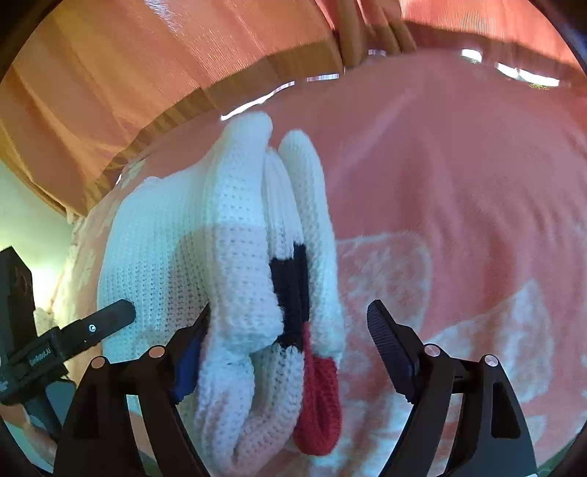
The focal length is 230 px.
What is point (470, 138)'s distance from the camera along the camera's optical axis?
6.28 inches

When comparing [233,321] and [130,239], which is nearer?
[233,321]

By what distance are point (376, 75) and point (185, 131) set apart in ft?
1.393

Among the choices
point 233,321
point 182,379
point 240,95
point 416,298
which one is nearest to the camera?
point 182,379

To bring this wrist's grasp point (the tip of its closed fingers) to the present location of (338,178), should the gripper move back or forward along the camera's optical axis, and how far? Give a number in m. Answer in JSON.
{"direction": "forward", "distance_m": 0.066}

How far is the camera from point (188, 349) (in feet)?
0.241

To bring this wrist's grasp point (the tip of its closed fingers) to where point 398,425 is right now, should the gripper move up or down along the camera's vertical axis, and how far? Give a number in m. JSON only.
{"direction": "down", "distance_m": 0.066}

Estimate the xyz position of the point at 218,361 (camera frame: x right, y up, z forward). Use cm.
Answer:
(-3.2, -4.8, 8.3)

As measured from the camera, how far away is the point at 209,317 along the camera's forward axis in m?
0.093

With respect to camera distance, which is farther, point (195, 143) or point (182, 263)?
point (195, 143)

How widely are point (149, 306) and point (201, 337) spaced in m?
0.077

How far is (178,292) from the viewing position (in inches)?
5.15

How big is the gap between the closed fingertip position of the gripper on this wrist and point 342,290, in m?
0.038

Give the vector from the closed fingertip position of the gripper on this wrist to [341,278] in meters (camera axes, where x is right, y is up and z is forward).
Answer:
(0.031, 0.015, 0.025)

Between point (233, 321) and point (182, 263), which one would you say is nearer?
point (233, 321)

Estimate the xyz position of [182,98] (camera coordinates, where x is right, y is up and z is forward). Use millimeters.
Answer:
(-250, 332, 384)

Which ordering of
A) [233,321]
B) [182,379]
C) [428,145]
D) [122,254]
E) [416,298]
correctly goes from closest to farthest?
1. [182,379]
2. [233,321]
3. [416,298]
4. [122,254]
5. [428,145]

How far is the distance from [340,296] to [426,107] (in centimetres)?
23.8

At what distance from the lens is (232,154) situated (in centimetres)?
12.6

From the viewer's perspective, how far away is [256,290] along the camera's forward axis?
95 millimetres

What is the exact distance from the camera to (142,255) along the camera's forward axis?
0.144 m

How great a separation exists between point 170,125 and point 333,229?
51.9 cm

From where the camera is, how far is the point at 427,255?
135 millimetres

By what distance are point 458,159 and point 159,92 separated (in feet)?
1.815

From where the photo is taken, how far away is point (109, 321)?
110 mm

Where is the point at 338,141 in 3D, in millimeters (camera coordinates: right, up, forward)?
(46, 110, 218)

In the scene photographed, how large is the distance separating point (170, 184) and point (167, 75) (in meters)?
0.377
